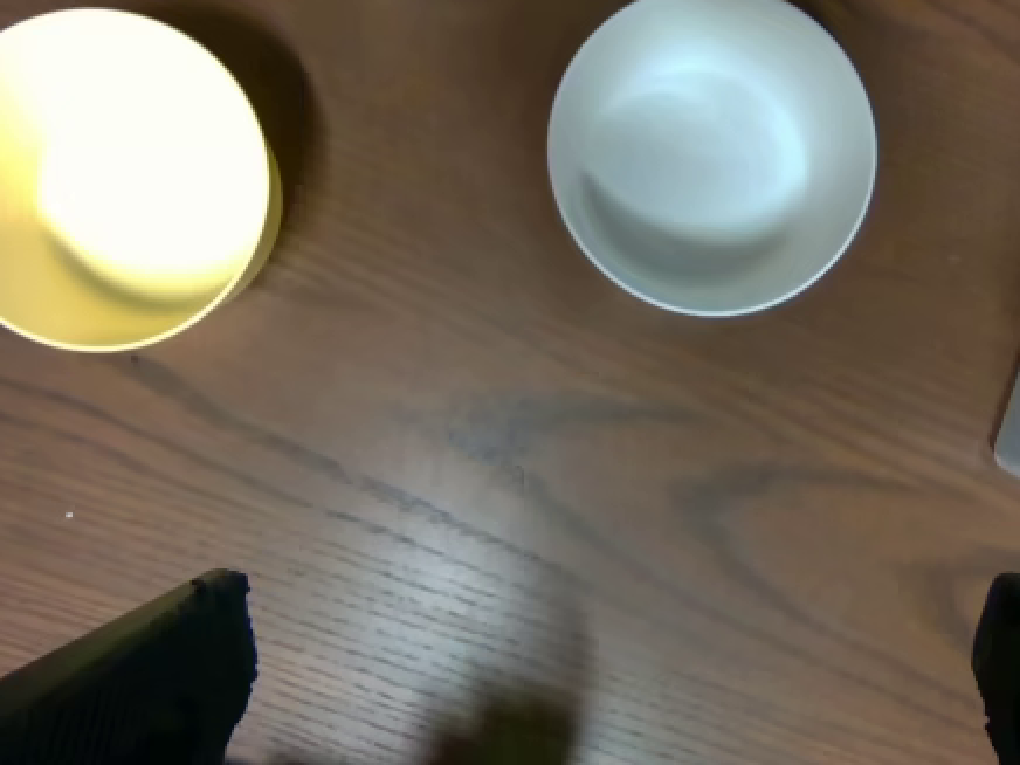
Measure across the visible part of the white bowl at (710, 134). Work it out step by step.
Real size ≈ 12.1 cm
Edges: (595, 33), (829, 266)
Apparent size = √((829 - 595)² + (266 - 33)²) = 330 px
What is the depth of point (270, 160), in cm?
27.4
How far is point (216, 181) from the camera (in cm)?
30.6
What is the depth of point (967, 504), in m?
0.33
